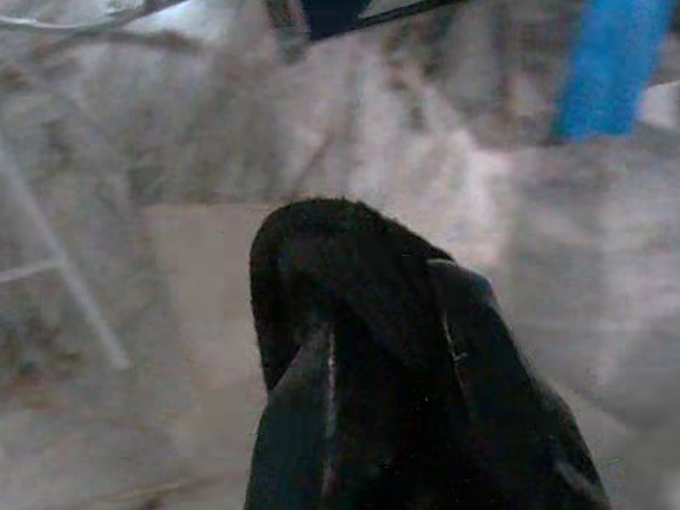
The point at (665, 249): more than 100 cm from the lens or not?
no

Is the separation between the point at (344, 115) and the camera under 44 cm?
no

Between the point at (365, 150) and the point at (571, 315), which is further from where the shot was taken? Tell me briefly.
The point at (365, 150), by depth.

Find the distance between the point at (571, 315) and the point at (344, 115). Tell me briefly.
~51.7 cm

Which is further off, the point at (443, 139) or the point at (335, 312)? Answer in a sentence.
It's the point at (443, 139).

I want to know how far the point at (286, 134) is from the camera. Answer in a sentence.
It's roughly 101.0 cm from the lens.

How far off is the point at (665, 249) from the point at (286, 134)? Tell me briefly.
Just about 63.2 cm.

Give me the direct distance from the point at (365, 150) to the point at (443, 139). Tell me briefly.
Looks like 13.1 cm.

